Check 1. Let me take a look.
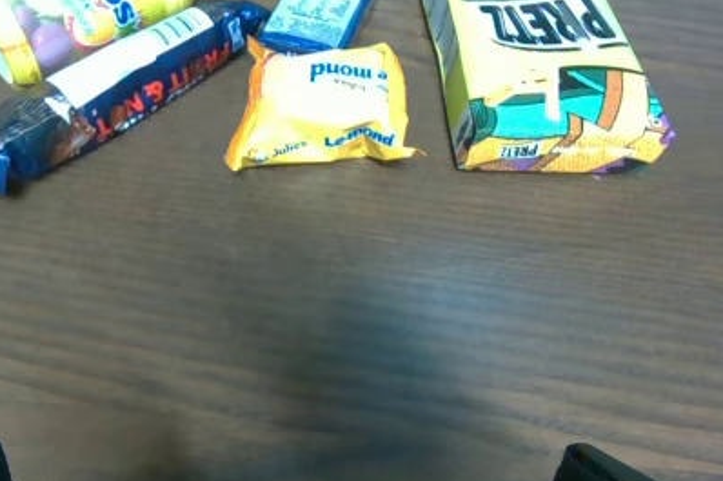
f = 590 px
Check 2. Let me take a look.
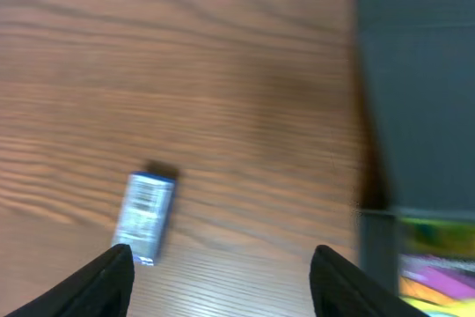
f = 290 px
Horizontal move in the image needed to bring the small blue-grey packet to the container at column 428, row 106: right.
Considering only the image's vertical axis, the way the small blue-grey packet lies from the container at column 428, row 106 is down.
